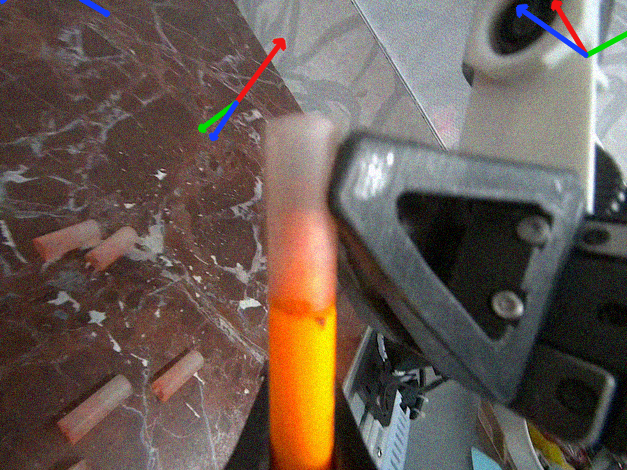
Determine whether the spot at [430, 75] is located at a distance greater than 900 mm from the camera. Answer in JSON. {"answer": false}
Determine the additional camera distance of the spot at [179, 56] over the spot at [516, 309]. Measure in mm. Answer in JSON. {"answer_mm": 297}
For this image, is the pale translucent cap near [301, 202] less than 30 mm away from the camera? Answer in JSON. {"answer": false}
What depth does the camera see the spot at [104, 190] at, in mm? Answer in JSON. {"answer_mm": 224}
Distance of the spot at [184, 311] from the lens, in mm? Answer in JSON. {"answer_mm": 232}
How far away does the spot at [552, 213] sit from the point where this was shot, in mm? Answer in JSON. {"answer_mm": 75}
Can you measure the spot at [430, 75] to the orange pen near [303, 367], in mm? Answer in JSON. {"answer_mm": 545}
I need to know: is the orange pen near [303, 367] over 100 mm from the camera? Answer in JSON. {"answer": false}
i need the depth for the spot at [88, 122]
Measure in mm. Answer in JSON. {"answer_mm": 239}
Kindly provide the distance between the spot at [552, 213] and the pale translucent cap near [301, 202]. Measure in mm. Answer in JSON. {"answer_mm": 72}
